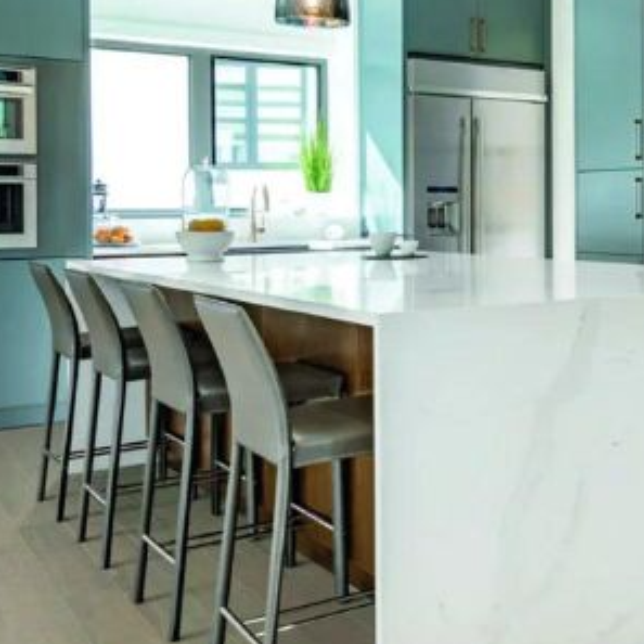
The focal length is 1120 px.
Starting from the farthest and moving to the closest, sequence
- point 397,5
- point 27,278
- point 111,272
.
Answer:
1. point 397,5
2. point 27,278
3. point 111,272

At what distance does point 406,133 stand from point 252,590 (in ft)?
13.4

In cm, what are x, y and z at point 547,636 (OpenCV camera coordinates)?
(50, 70, 246)

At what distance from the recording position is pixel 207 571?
3.33 metres

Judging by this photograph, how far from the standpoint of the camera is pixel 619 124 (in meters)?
5.97

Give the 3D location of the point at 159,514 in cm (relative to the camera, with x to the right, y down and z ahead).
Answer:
(-58, 69, 392)

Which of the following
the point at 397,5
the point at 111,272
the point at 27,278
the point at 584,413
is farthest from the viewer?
the point at 397,5

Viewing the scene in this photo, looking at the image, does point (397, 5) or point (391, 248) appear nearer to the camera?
point (391, 248)

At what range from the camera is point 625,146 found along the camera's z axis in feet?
19.5

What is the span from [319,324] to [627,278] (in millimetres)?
918

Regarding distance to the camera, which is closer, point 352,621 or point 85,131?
point 352,621

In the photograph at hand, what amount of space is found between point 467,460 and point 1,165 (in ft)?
12.4

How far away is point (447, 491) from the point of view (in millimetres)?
2281

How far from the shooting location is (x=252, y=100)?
707 centimetres

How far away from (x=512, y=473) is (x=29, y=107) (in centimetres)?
388

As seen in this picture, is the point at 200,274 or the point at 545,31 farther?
the point at 545,31

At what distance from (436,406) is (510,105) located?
17.2ft

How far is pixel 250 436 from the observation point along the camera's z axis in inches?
97.3

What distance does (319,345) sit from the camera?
343 centimetres

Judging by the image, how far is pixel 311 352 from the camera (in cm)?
349

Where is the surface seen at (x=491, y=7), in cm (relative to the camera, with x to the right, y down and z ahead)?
(104, -192, 705)

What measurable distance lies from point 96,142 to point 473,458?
15.5 feet

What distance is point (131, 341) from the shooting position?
3715mm
